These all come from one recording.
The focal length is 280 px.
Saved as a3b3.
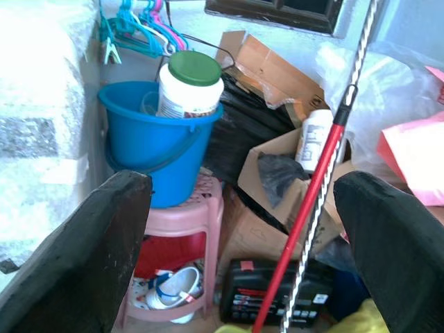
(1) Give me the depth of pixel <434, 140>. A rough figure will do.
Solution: 0.51 meters
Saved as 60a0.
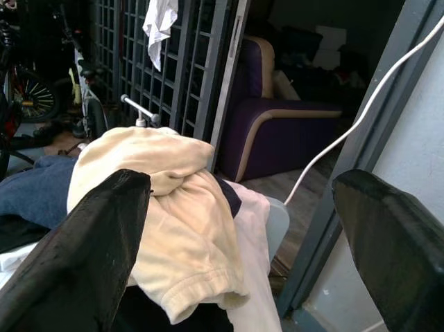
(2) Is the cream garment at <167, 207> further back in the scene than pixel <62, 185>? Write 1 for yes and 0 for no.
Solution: 0
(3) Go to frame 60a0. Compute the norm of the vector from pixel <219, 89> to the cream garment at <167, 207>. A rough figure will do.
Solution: 1.10 meters
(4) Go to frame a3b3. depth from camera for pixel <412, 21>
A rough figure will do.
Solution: 0.99 meters
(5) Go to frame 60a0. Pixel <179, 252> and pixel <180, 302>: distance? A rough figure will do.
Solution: 0.04 meters
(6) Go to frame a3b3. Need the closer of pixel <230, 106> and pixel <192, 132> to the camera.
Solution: pixel <192, 132>
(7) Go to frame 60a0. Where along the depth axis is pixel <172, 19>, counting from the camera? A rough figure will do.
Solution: 1.16 meters
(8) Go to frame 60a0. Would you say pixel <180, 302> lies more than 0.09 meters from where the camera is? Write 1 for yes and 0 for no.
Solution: 1
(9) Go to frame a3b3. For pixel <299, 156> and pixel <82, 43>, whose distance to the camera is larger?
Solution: pixel <299, 156>
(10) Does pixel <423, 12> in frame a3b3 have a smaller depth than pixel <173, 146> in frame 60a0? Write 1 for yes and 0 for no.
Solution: 0
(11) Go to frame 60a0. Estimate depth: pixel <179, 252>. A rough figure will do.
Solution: 0.24 meters
